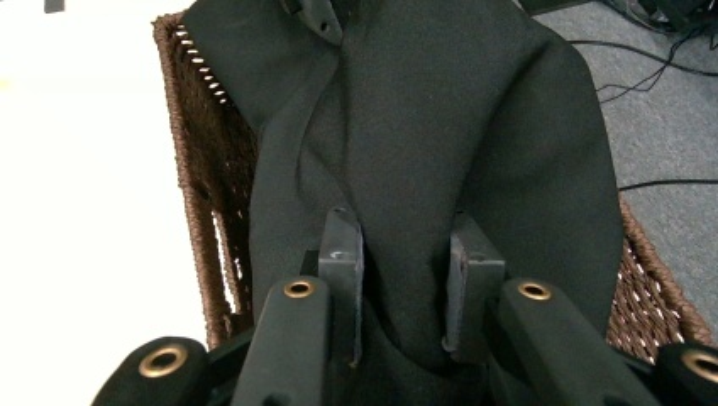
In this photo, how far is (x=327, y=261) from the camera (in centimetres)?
7.5

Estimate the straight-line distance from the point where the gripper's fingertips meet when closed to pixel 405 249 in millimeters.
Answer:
29

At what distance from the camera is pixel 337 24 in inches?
5.10

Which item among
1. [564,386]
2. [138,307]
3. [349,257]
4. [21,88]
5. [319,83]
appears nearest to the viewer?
[564,386]

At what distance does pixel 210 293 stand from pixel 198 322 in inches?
5.18

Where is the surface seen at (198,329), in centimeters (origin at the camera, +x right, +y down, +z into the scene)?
(-13.7, 10.9, 31.5)

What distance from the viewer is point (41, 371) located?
302 millimetres

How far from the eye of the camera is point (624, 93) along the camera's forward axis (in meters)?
1.20

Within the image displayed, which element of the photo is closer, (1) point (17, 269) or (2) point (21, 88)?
(1) point (17, 269)

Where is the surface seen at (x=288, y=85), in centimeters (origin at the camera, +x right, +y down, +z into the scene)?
(-3.2, -5.4, 16.7)

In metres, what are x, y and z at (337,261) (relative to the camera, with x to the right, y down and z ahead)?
(-0.004, 0.012, 0.075)

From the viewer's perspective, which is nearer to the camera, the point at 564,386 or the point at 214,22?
the point at 564,386

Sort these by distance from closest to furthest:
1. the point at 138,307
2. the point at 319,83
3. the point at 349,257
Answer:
the point at 349,257 → the point at 319,83 → the point at 138,307

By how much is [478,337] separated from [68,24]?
1.871ft

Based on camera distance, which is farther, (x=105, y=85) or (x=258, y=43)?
(x=105, y=85)

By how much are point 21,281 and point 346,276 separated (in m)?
0.40

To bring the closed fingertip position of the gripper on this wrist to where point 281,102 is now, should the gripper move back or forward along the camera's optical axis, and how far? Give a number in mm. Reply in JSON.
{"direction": "forward", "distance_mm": 57}

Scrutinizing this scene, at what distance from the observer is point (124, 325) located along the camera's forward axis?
1.036ft

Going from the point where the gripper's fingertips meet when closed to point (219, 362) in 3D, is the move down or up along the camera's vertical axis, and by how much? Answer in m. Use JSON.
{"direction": "down", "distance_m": 0.021}

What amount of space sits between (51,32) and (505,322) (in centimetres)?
57.8

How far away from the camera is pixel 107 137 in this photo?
384 millimetres

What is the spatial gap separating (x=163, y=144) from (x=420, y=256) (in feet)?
1.23

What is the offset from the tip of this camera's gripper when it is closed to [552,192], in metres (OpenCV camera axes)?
(0.053, -0.010, 0.004)

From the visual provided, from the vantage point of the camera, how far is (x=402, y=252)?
8.4 centimetres

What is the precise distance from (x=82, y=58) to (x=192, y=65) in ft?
0.68

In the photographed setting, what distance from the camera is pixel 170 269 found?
0.33m

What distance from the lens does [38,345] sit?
0.31 m
